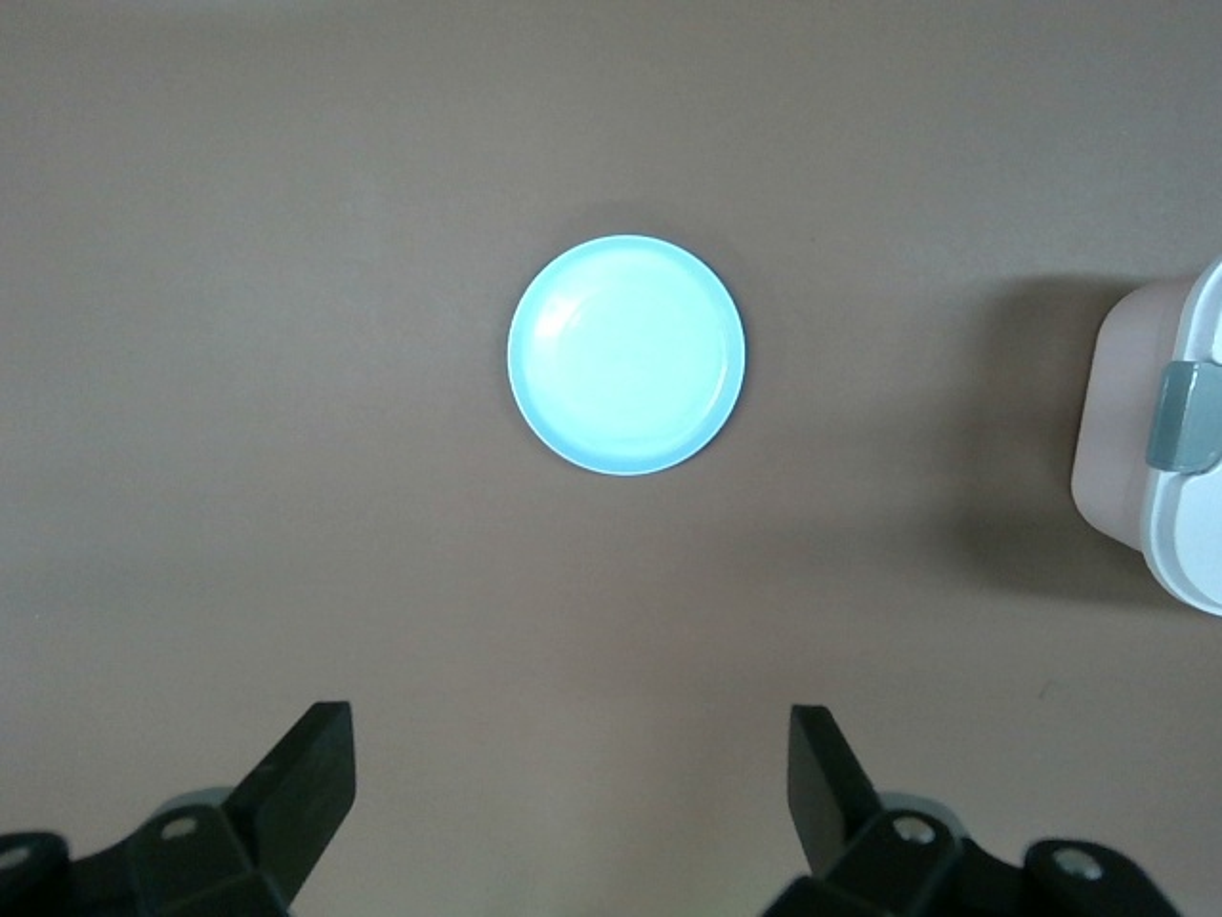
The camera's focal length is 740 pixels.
Q1. Can you estimate how wide the round blue plate seen at (629, 354) actually is (meters)? Roughly is fine. Just the number.
A1. 0.18

Q2. How far from the camera would you say the white box seen at (1158, 461) is (meters)? Roughly is fine. Just the number.
A2. 0.44

